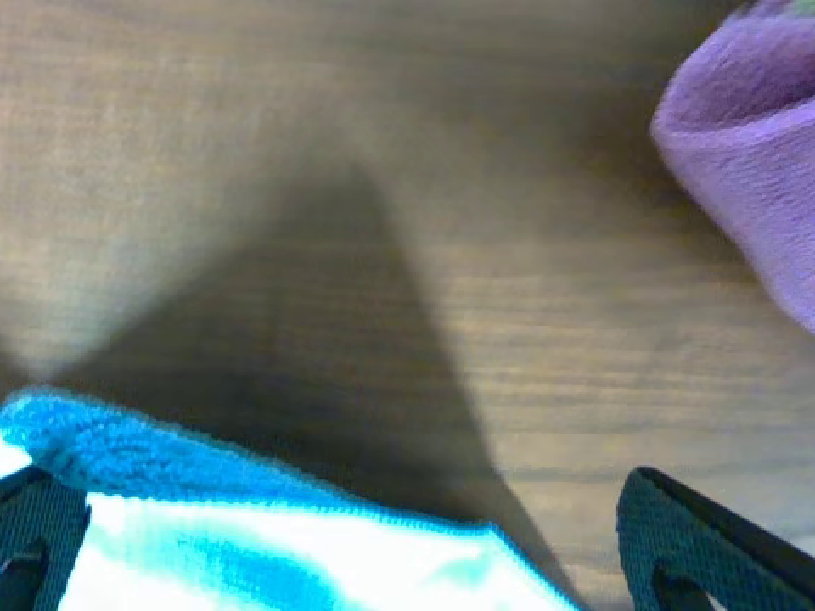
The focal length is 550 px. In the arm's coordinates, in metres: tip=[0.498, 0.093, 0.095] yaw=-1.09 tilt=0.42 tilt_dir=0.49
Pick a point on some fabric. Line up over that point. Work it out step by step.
Fabric: pixel (221, 533)
Spot straight below the gripper: (352, 398)
Error right in the picture: about -0.047 m
Error up in the picture: about -0.049 m
Picture right, in the arm's axes = (cos(yaw), sin(yaw)) = (cos(-1.09), sin(-1.09)) = (0.462, -0.887)
Picture up, in the arm's axes = (-sin(yaw), cos(yaw)) = (0.887, 0.462)
Move = error right * picture right + error up * picture up = -0.047 * (0.462, -0.887) + (-0.049) * (0.887, 0.462) = (-0.065, 0.019) m
Goal = tip + move = (0.498, 0.093) + (-0.065, 0.019) = (0.433, 0.112) m
Length of the move = sqrt((-0.065)^2 + 0.019^2) = 0.068 m
Lined up to begin with (within 0.02 m)? 0.068 >= 0.02, so no
